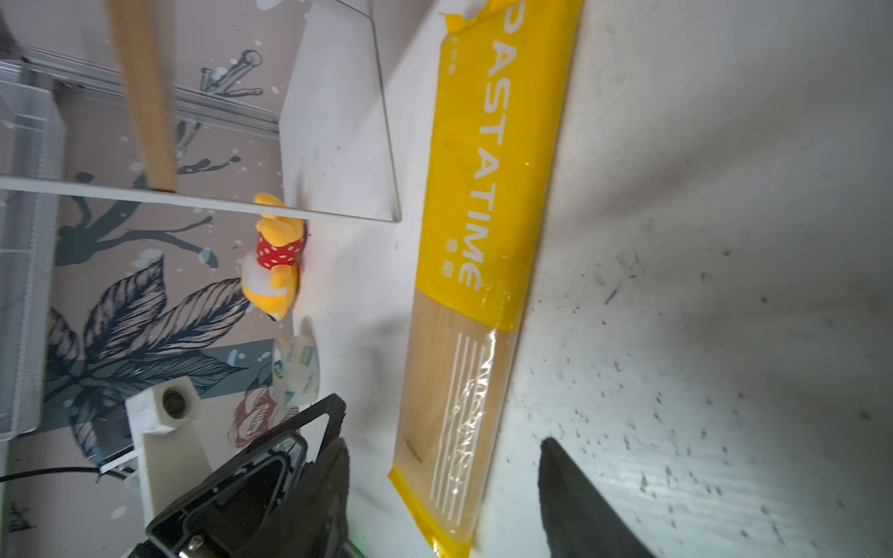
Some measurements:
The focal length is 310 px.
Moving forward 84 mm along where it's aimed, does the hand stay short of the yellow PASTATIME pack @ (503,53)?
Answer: Yes
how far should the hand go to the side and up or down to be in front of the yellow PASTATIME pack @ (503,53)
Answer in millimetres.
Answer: 31 to the right, then 109 up
